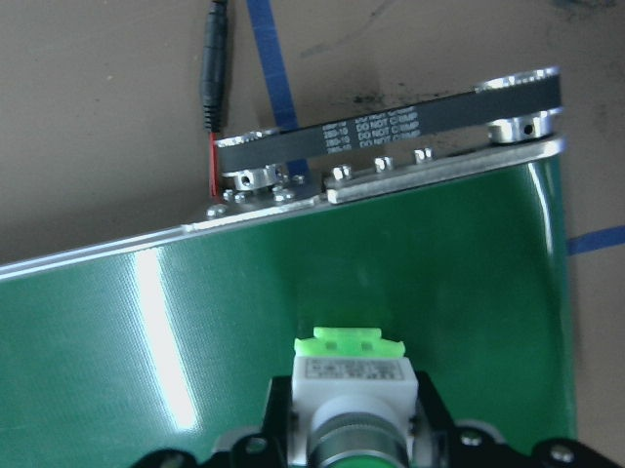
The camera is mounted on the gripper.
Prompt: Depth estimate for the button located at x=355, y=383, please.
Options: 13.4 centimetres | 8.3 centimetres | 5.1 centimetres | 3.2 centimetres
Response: 13.4 centimetres

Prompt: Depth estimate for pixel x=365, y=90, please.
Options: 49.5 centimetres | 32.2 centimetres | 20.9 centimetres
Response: 20.9 centimetres

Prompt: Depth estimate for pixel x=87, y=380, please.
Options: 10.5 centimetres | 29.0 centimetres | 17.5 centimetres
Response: 17.5 centimetres

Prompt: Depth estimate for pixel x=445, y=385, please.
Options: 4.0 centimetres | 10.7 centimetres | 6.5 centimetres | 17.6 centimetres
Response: 17.6 centimetres

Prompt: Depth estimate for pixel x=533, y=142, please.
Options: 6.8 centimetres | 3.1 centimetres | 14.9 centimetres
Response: 14.9 centimetres

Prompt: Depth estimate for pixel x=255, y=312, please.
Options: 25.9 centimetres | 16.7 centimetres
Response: 16.7 centimetres

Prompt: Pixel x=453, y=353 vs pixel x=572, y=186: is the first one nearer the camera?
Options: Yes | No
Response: Yes

